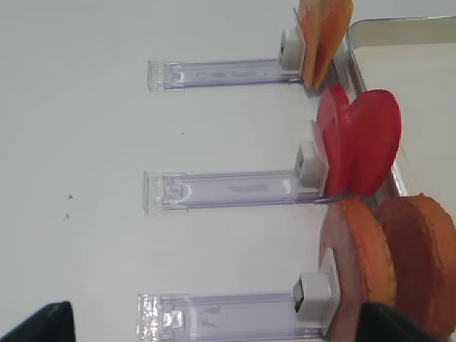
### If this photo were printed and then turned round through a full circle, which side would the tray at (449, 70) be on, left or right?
Right.

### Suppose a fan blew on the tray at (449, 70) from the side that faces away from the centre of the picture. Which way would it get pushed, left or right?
Left.

